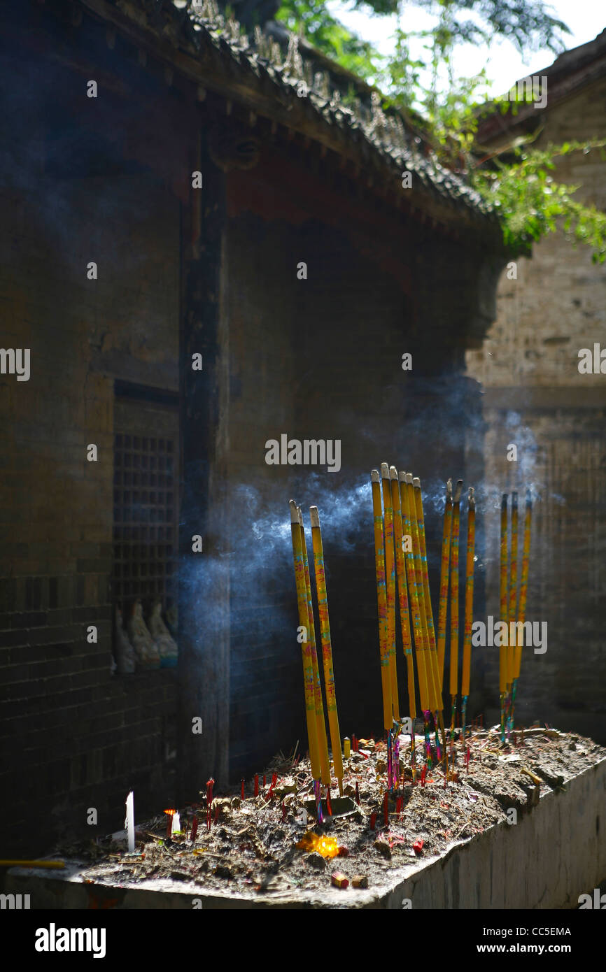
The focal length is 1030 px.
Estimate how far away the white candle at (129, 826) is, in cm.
455.1
